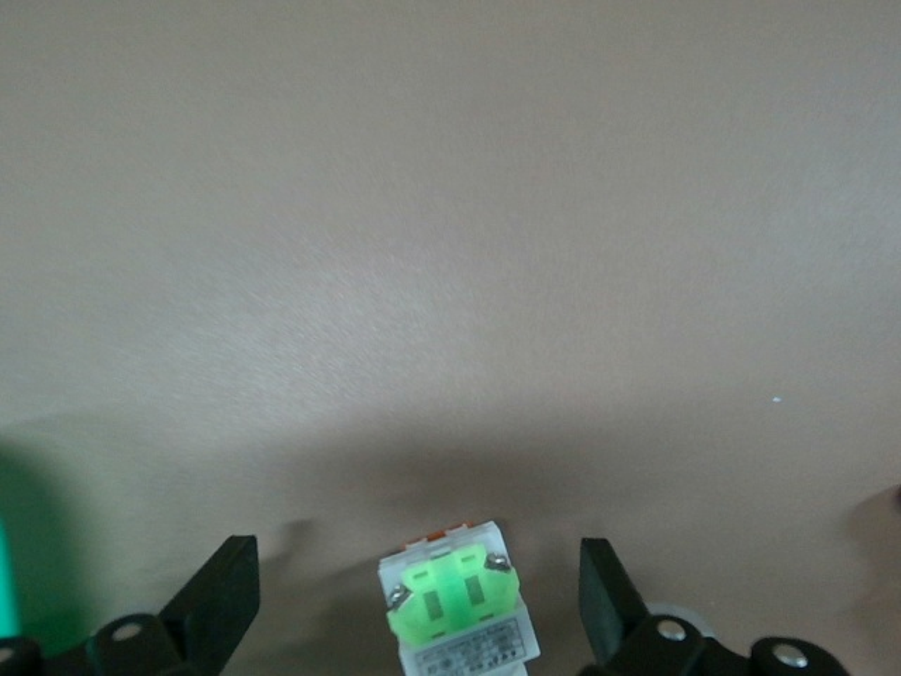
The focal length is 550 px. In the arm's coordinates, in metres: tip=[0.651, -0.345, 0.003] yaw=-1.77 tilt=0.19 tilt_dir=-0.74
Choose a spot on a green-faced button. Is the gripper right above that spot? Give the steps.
Green-faced button: at (459, 611)
Going straight down, the gripper lands at: (420, 550)
Gap right in the picture ~ 0.010 m
Gap up in the picture ~ -0.015 m
Picture right, in the arm's axes = (cos(yaw), sin(yaw)) = (cos(-1.77), sin(-1.77)) = (-0.198, -0.980)
Picture up, in the arm's axes = (-sin(yaw), cos(yaw)) = (0.980, -0.198)
Move = gap right * picture right + gap up * picture up = 0.010 * (-0.198, -0.980) + (-0.015) * (0.980, -0.198) = (-0.017, -0.007) m
New position = tip + move = (0.651, -0.345) + (-0.017, -0.007) = (0.634, -0.352) m
Distance to move = sqrt((-0.017)**2 + (-0.007)**2) = 0.018 m
Lined up (within 0.02 m)? 0.018 < 0.02, so yes
